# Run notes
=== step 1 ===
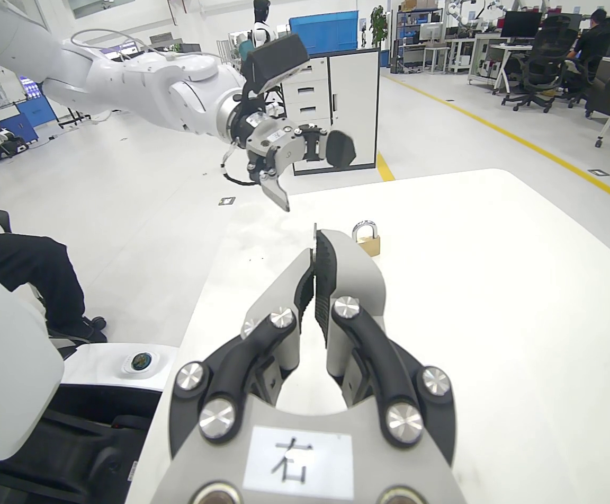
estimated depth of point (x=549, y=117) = 264 cm.
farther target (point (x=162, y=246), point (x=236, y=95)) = Point (x=162, y=246).
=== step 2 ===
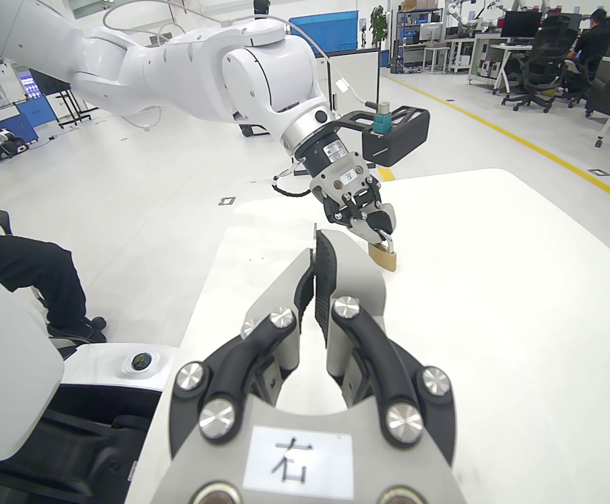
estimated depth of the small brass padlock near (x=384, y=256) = 35 cm.
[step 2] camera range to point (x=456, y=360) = 25 cm.
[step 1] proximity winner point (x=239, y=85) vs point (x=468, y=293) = Point (x=468, y=293).
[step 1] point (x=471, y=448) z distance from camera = 20 cm.
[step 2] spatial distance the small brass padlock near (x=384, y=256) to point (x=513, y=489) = 25 cm.
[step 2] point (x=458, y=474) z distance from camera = 18 cm.
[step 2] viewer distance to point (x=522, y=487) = 17 cm.
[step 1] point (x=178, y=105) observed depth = 34 cm.
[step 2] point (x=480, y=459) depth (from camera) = 19 cm.
